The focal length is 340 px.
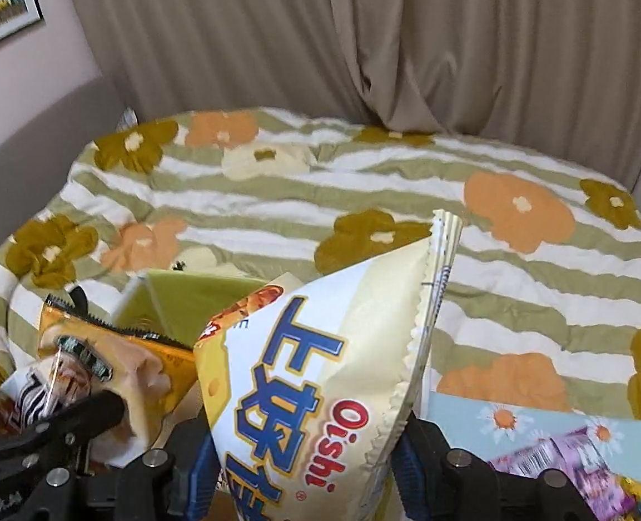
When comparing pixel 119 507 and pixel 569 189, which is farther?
pixel 569 189

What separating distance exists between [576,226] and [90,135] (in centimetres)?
160.5

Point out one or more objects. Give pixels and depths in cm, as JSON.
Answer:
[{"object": "Oishi bag", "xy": [319, 426], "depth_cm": 7.2}]

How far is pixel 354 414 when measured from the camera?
7.1 centimetres

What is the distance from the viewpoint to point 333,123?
1111 millimetres

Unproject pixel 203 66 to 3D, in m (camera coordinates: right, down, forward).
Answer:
(-0.435, -0.772, 1.115)

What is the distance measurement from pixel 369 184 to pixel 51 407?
0.784 meters

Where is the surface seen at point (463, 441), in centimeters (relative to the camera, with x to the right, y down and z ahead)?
(13.5, 16.2, 26.2)

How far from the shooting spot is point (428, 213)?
73.6 cm

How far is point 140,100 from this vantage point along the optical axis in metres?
1.198

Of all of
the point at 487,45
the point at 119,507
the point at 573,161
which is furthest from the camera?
the point at 573,161

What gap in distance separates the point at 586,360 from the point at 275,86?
1.272 meters

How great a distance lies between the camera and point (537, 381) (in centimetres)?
45.1

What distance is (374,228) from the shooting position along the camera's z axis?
704 millimetres

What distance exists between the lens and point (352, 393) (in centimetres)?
7.2

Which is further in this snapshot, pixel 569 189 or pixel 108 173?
pixel 108 173

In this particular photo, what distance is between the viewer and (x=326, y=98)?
116.4 centimetres

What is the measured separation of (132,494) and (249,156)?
953 millimetres
